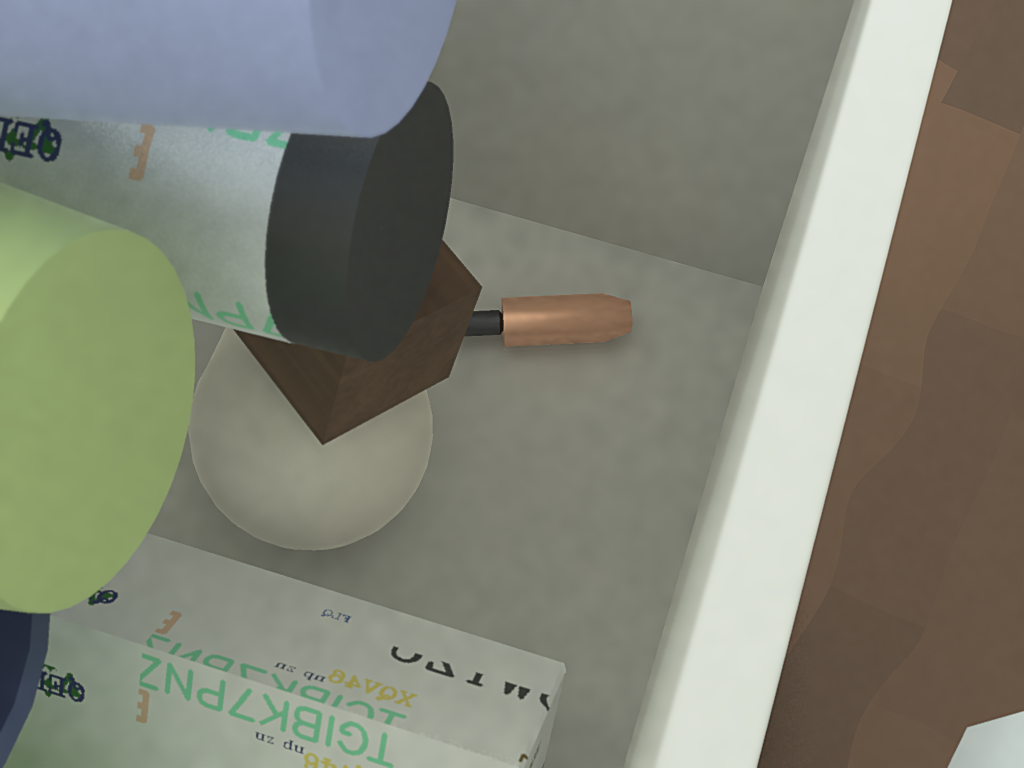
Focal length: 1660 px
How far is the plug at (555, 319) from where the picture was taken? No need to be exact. 16 inches
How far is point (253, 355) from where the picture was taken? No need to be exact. 14 inches
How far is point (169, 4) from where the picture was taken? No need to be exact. 8 inches
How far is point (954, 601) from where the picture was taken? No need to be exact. 16 inches
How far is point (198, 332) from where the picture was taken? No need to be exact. 17 inches
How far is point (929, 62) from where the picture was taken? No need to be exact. 8 inches
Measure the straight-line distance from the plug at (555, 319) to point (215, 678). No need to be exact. 5 inches
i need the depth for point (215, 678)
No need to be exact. 13 inches
